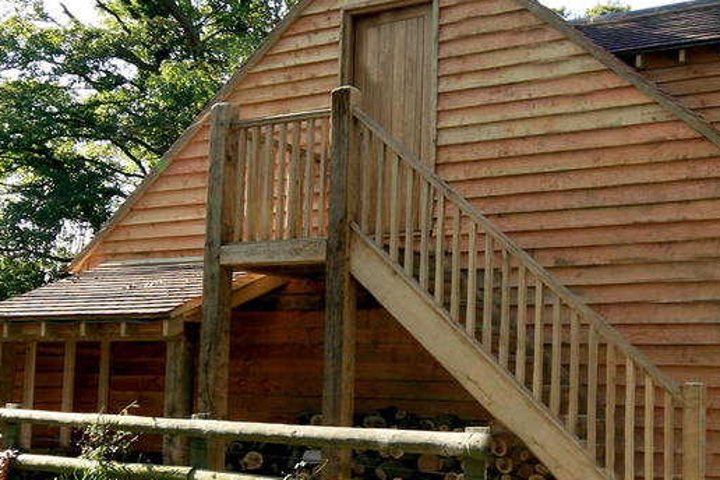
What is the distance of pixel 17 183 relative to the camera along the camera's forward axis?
2377cm

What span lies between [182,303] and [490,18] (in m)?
4.15

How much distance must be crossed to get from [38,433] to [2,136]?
974 centimetres

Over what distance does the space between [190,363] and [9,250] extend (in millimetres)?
12079

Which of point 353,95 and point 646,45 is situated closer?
point 353,95

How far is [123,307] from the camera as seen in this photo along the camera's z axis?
925 cm

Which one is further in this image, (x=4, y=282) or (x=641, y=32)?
(x=4, y=282)

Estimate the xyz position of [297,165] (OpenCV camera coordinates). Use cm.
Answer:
(-54, -66, 812)

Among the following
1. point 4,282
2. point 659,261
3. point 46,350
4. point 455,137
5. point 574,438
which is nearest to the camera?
point 574,438

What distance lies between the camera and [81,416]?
21.6ft

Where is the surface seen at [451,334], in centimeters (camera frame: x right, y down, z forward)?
(71, 73, 694)

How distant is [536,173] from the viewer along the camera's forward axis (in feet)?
28.5

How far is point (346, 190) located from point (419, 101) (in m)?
2.34

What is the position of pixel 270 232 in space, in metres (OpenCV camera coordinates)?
(-0.81, -0.07, 8.36)

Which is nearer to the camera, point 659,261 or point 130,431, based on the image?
point 130,431

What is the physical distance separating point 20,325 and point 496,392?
18.6 feet

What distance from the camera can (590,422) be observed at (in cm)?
600

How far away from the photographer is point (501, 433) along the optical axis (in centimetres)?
783

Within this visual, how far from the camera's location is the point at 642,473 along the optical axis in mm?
7027

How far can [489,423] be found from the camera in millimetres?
8709

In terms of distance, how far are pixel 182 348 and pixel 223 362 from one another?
0.83 metres

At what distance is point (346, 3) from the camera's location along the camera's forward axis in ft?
33.8

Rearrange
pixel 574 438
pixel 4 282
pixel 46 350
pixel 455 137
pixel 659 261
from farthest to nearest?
pixel 4 282, pixel 46 350, pixel 455 137, pixel 659 261, pixel 574 438
